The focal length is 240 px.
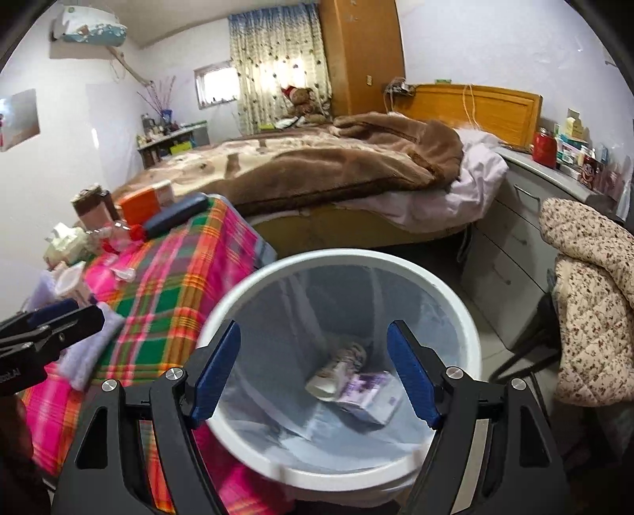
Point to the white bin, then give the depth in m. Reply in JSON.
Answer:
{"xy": [456, 301], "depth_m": 0.193}

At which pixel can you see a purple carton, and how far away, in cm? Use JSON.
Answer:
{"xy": [367, 394], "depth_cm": 22.1}

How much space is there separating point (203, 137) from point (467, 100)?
2.480 meters

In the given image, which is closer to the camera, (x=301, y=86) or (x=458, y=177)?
(x=458, y=177)

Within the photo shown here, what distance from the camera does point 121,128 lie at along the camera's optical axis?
1.574m

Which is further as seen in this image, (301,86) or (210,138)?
(210,138)

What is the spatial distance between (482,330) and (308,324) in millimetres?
732

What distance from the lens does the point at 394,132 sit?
1.006 meters

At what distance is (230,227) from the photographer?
449 mm

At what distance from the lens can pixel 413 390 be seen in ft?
0.248

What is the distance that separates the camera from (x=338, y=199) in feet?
2.151

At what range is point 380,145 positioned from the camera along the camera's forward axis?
39.42 inches

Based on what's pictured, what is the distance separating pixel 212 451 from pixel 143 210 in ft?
1.552

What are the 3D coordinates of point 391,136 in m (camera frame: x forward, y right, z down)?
(1.007, 0.381, -0.599)

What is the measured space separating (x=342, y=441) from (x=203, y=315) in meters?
0.206

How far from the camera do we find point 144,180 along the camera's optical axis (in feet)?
3.497

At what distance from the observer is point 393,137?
993 mm

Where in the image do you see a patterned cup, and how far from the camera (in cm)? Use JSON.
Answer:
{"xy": [343, 367], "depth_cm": 28.5}

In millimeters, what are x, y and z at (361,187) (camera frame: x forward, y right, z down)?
(626, 135, -203)

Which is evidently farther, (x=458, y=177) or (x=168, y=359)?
(x=458, y=177)
